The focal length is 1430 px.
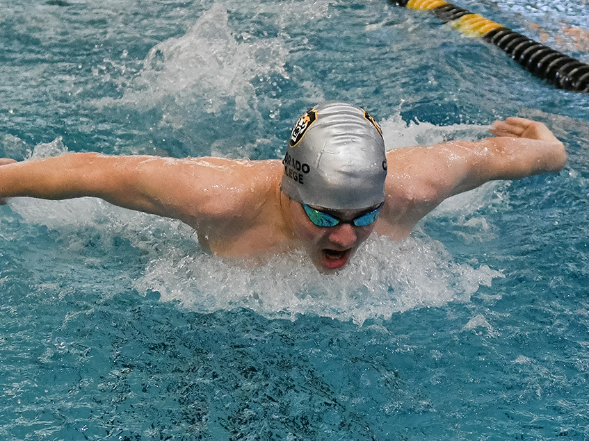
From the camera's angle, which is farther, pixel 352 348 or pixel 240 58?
pixel 240 58

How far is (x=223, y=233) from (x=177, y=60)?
3975mm

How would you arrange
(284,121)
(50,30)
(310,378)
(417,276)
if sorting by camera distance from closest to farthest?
(310,378) < (417,276) < (284,121) < (50,30)

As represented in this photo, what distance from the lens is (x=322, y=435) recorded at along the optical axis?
4496 mm

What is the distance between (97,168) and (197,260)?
99cm

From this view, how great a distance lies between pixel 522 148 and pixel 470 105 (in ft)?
10.1

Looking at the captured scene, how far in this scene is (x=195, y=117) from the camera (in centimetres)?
813

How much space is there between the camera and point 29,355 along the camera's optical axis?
489 cm

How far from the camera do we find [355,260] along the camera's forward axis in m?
5.76

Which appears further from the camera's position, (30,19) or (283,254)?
(30,19)

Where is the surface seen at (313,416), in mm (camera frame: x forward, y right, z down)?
(4618, 63, 635)

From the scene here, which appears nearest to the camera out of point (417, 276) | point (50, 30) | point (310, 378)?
point (310, 378)

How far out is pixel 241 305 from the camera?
5521mm

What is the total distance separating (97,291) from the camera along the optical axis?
5.54 meters

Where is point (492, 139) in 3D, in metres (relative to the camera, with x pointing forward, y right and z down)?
(5.99, 0.84, -0.34)

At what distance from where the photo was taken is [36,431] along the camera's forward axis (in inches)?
171

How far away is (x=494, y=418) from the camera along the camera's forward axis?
465cm

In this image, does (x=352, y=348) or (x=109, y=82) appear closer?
(x=352, y=348)

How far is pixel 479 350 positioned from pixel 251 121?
329 cm

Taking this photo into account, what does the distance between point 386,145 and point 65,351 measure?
3236mm

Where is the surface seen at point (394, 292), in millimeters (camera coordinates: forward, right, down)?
(5728, 403, 291)

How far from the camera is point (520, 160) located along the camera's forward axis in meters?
5.83

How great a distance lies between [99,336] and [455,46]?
244 inches
